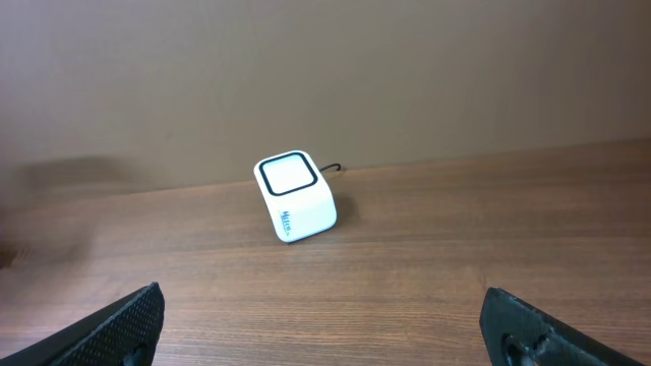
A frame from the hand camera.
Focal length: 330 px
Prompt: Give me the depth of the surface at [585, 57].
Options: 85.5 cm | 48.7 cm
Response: 48.7 cm

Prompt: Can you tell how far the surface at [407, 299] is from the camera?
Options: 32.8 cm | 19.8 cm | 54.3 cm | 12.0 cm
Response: 32.8 cm

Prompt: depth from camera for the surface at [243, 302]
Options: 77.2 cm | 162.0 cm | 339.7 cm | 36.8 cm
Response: 36.8 cm

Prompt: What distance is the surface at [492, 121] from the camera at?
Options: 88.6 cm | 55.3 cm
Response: 55.3 cm

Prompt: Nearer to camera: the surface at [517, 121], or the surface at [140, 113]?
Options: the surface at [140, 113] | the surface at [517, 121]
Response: the surface at [517, 121]

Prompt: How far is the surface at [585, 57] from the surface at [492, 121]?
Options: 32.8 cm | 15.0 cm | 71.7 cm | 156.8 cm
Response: 15.0 cm

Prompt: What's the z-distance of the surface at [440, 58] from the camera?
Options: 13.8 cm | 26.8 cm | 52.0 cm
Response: 52.0 cm

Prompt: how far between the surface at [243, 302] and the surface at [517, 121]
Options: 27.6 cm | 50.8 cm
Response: 50.8 cm

